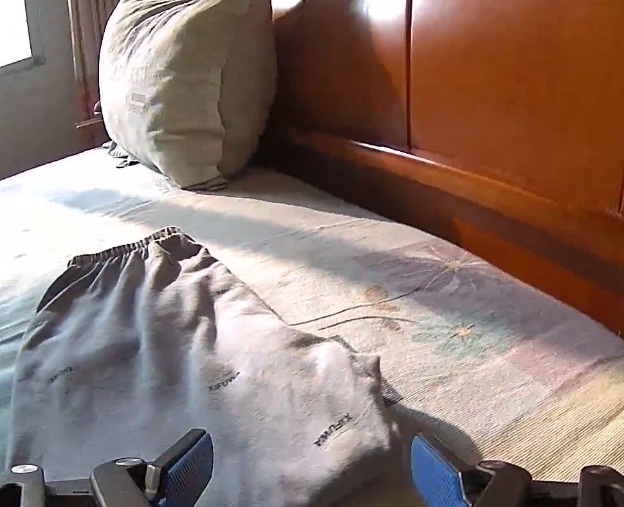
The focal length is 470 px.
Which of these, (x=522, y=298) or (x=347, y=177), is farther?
(x=347, y=177)

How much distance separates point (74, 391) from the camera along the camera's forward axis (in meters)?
0.257

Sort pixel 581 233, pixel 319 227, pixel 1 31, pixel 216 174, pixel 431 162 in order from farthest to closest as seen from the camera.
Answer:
pixel 1 31
pixel 216 174
pixel 319 227
pixel 431 162
pixel 581 233

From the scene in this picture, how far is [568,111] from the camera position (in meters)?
0.304

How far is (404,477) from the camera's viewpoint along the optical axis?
0.193 meters

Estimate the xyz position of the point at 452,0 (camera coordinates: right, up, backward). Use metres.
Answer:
(0.128, 0.241, -0.391)

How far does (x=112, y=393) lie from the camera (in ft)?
0.823

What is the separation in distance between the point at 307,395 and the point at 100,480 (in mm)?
165

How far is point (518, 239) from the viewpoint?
375mm

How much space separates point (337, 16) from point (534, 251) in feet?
1.339

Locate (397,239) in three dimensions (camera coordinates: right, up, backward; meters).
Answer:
(0.083, 0.014, -0.461)

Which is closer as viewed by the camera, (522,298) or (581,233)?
(581,233)

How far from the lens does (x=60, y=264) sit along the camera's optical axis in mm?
509

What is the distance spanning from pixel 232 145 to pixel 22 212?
44.5cm

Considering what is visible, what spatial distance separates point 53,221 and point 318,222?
1.466 ft

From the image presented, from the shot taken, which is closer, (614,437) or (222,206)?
(614,437)

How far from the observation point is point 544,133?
330 millimetres

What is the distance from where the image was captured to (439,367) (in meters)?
0.267

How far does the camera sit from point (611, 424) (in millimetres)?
206

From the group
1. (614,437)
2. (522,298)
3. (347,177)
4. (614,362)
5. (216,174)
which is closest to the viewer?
(614,437)

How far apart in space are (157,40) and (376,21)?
39.3 cm

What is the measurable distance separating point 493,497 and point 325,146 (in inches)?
23.16

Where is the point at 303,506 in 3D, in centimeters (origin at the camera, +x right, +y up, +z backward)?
(-0.4, -9.9, -17.1)
